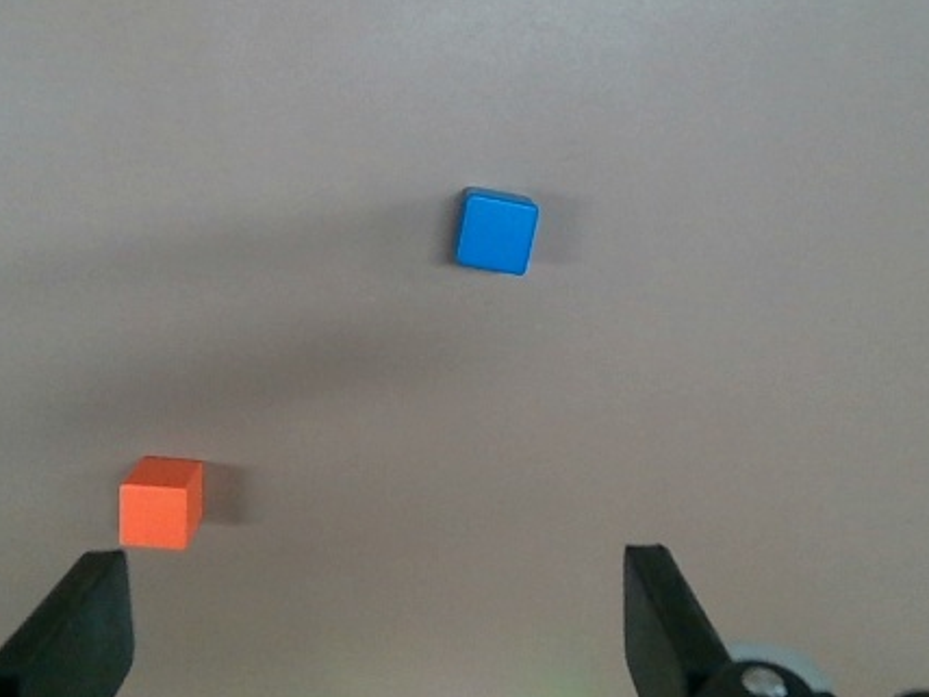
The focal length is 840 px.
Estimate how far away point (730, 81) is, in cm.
60.5
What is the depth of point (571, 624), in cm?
69.2
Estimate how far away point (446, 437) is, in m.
0.659
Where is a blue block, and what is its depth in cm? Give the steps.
Position in the image: (498, 220)
Endpoints: (490, 270), (502, 193)
Size in pixels = sqrt((502 - 490)**2 + (270 - 193)**2) = 78 px
True size ~ 5.4 cm
Distance from the camera = focal length * true size / size in pixels = 840 * 5.4 / 78 = 58.2 cm
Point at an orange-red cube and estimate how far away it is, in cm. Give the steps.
Position in the image: (159, 496)
Endpoints: (161, 459), (161, 548)
Size in pixels = 548 - 459 = 89 px
True size ~ 6.6 cm
Distance from the camera = focal length * true size / size in pixels = 840 * 6.6 / 89 = 62.3 cm
